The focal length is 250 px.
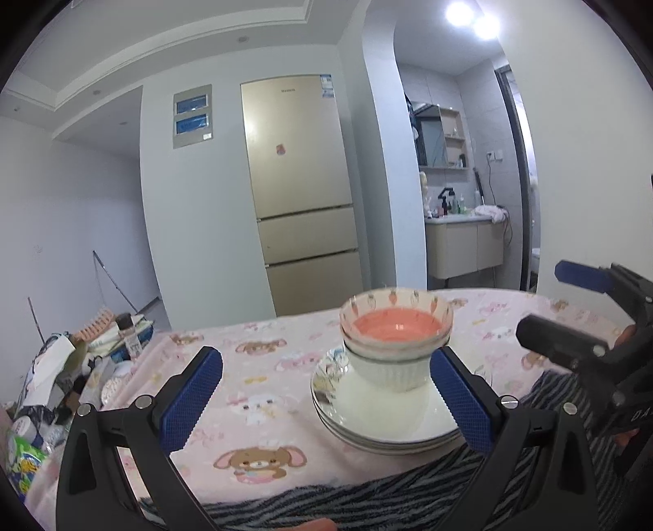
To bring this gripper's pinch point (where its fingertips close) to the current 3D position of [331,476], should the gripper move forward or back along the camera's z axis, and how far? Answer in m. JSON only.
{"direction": "forward", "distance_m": 0.046}

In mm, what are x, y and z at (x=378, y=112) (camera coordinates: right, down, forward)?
(318, -1004, 1280)

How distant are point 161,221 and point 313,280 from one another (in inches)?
49.56

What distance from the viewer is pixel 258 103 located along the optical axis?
42.44 inches

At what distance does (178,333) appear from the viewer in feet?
1.706

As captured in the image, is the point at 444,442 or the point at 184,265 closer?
the point at 444,442

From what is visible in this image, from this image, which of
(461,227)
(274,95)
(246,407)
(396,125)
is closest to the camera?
(246,407)

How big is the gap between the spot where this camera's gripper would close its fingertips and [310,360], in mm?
279

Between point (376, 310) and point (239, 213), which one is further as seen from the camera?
point (239, 213)

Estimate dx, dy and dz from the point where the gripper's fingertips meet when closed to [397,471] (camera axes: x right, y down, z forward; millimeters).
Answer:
(65, 143, 39)

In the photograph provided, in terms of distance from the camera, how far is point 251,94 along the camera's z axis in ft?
3.461

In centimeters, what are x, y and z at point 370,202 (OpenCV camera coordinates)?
(31.6, -51.8, 171.5)

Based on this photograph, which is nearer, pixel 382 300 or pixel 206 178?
pixel 382 300

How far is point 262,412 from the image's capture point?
27.2 cm

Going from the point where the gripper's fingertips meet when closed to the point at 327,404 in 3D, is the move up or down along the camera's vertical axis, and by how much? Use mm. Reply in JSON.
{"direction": "down", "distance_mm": 99}

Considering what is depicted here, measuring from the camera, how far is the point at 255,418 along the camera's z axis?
0.864 ft

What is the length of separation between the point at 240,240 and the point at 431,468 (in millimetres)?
1787

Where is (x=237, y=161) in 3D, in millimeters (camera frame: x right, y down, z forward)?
(-641, -820, 1590)

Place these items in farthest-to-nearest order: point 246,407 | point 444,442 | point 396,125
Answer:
point 396,125, point 246,407, point 444,442

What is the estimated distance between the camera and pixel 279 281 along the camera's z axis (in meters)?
1.327

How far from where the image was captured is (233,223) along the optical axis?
1.695 meters

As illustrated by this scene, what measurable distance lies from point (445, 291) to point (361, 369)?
44.4 cm

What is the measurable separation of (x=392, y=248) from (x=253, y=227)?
3.207 ft

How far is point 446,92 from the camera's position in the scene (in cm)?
172.5

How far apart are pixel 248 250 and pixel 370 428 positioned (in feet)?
5.556

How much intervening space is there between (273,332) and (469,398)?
46.5 cm

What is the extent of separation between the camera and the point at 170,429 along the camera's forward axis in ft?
0.187
